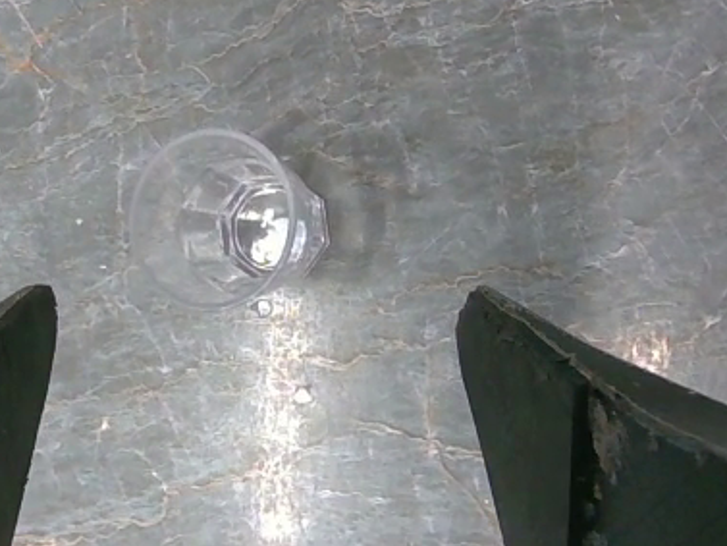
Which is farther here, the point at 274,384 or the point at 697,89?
the point at 274,384

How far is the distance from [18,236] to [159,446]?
0.13 meters

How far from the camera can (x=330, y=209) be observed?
1.050ft

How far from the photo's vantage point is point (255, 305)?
1.079ft

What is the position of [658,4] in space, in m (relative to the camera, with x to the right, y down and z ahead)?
(0.110, -0.101, 0.291)

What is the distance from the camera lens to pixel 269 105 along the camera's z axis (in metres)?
0.33

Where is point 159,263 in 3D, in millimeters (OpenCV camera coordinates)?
(-91, -4, 328)

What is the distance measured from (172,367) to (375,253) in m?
0.11

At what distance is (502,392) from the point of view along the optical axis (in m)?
0.13

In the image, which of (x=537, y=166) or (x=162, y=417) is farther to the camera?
(x=162, y=417)

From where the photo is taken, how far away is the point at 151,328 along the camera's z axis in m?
0.34

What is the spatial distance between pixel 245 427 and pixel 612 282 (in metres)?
0.16

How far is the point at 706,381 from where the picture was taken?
28.9cm

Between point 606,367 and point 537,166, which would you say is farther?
point 537,166

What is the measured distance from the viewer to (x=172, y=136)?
338 mm

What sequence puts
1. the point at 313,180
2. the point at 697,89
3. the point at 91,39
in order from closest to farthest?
1. the point at 697,89
2. the point at 313,180
3. the point at 91,39

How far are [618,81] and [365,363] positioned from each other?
147 mm

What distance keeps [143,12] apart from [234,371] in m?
0.17

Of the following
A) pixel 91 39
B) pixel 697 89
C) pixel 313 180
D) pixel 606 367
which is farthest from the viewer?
pixel 91 39

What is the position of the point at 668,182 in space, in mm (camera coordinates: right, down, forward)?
(111, -34, 291)

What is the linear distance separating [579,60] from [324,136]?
0.10 m

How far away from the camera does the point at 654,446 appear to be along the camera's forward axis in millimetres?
83

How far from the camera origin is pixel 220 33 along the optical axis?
13.06 inches
